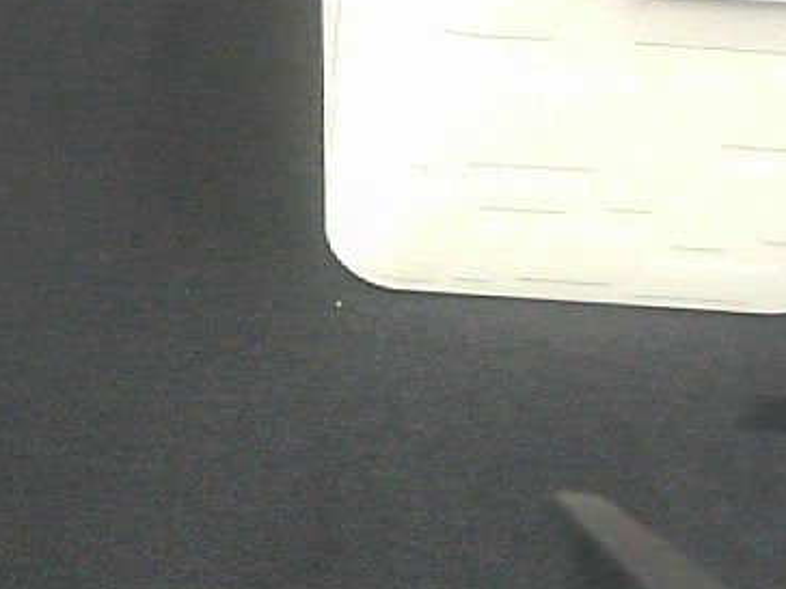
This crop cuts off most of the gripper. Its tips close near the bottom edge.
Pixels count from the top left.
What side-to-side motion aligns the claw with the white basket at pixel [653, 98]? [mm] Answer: 143 millimetres right.
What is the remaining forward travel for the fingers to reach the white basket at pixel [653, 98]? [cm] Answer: 25.5 centimetres.
